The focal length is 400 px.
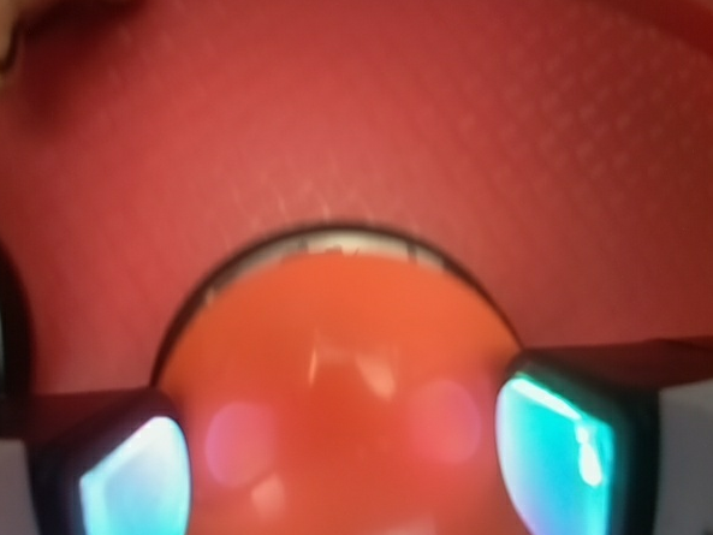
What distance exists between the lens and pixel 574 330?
11.1 cm

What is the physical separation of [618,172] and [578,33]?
1.77 inches

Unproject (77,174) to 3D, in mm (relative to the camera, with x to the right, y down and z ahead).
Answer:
(-71, -24, 95)

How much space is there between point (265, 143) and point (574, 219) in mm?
89

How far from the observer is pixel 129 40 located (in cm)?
9.8

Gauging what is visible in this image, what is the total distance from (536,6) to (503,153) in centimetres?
5.0

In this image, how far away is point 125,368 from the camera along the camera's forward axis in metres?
0.094

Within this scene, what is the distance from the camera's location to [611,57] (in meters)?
0.119

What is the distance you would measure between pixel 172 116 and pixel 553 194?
10.6cm

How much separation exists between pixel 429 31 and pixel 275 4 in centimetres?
4.3

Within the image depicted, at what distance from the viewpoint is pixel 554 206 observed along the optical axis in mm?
113

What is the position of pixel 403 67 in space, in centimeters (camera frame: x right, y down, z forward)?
(1.3, -5.5, 10.8)

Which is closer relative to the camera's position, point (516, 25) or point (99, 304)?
point (99, 304)

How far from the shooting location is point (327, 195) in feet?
0.339

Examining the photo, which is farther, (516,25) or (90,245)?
(516,25)

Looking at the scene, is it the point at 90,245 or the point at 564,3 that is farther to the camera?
the point at 564,3

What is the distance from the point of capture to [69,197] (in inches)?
3.71

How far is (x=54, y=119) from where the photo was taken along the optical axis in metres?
0.095

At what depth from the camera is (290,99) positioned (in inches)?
4.07

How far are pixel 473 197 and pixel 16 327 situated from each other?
121 mm

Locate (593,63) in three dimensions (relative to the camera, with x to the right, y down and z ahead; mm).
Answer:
(73, -63, 118)
